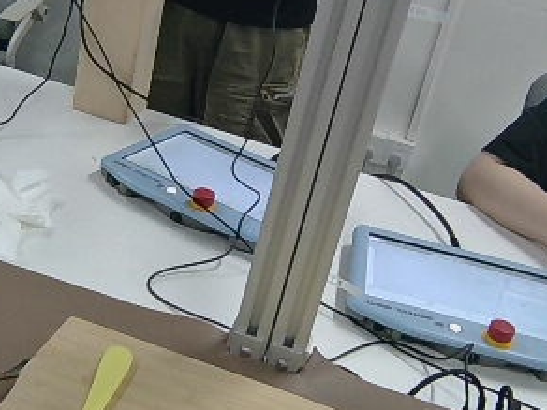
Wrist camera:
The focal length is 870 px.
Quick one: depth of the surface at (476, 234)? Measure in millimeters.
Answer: 1302
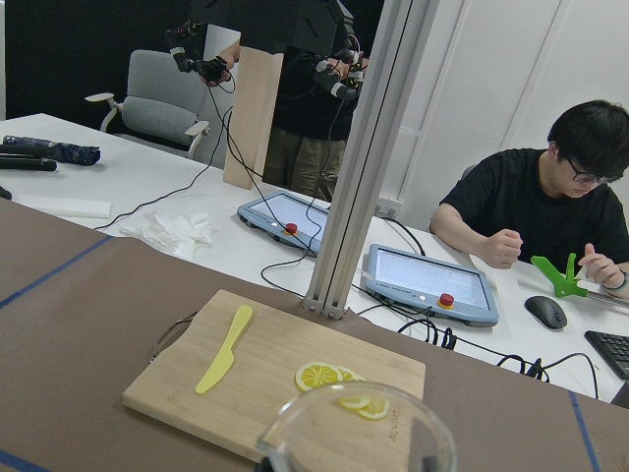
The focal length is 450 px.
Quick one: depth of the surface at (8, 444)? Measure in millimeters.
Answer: 440
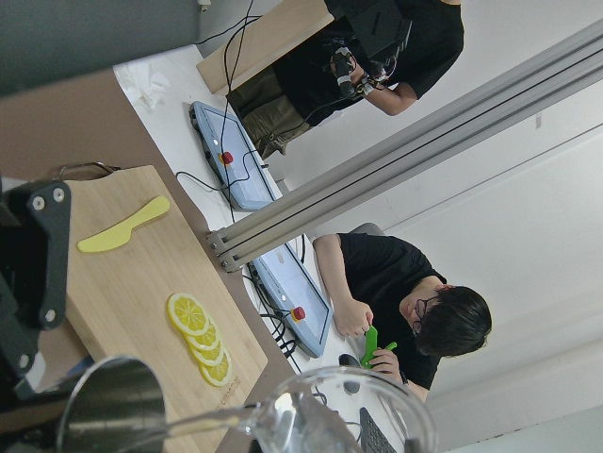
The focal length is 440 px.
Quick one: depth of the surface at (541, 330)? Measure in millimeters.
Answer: 2566
